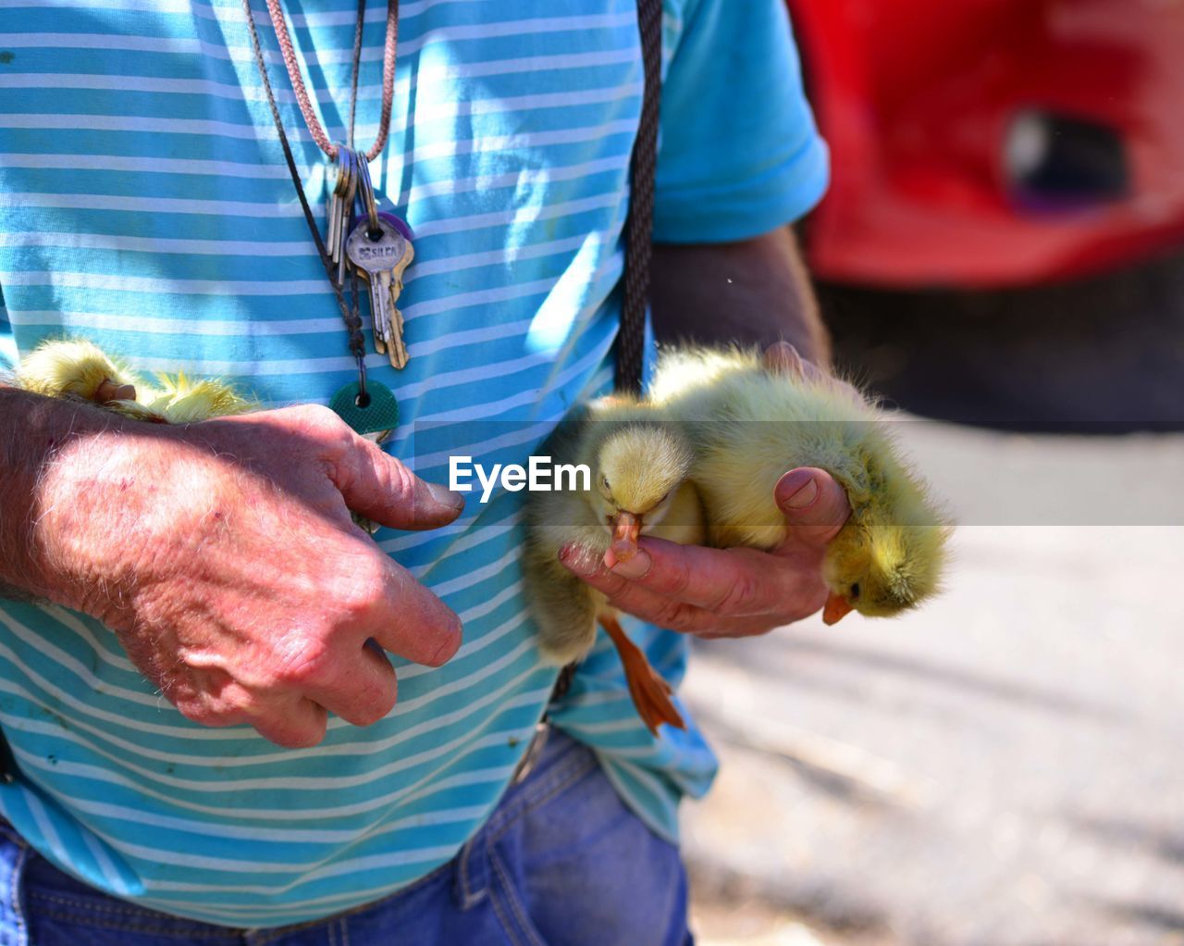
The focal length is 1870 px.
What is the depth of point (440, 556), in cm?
63.7
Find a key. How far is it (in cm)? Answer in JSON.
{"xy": [398, 282], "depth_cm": 61.3}
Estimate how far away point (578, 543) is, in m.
0.656
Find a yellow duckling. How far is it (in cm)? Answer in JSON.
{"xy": [609, 532], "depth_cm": 67.1}
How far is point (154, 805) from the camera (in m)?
0.627
